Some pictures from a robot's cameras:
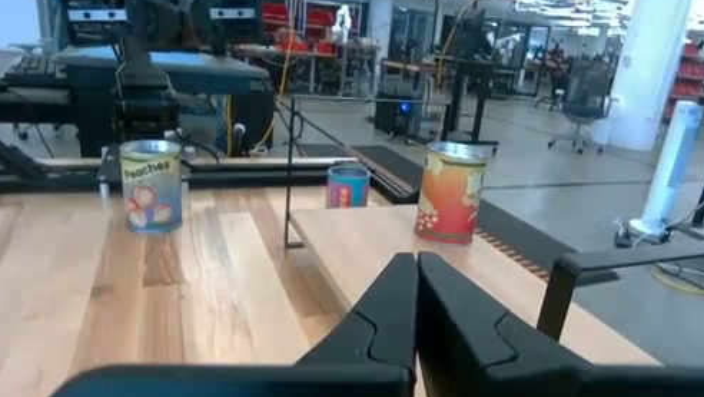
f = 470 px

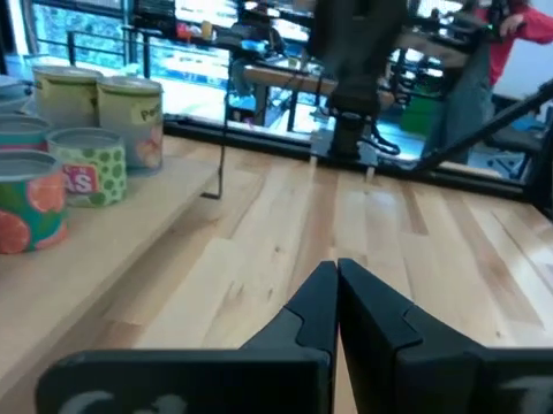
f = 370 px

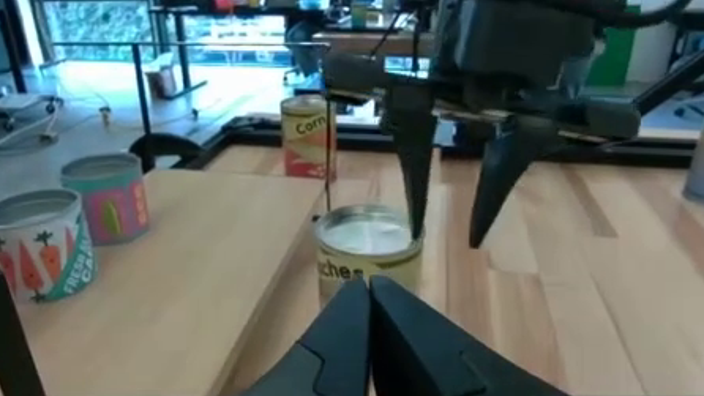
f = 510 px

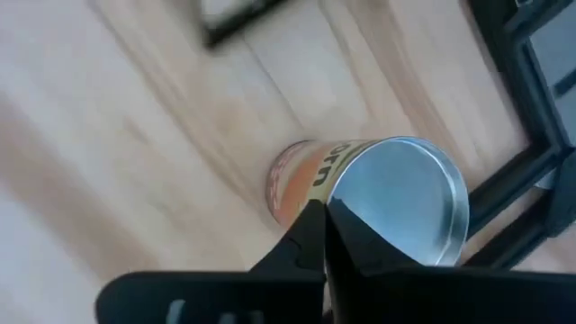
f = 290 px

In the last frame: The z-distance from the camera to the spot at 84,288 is 0.2 meters.
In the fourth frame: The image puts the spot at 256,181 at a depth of 0.2 meters.
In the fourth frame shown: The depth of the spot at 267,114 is 0.2 meters.
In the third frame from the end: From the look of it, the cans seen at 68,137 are 0.4 meters from the camera.
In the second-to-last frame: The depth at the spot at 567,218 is 0.6 meters.
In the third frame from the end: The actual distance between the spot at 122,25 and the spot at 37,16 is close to 0.9 meters.
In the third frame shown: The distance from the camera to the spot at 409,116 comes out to 0.3 meters.
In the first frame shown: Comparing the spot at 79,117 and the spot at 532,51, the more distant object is the spot at 532,51.
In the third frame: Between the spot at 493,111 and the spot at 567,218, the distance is 0.3 meters.
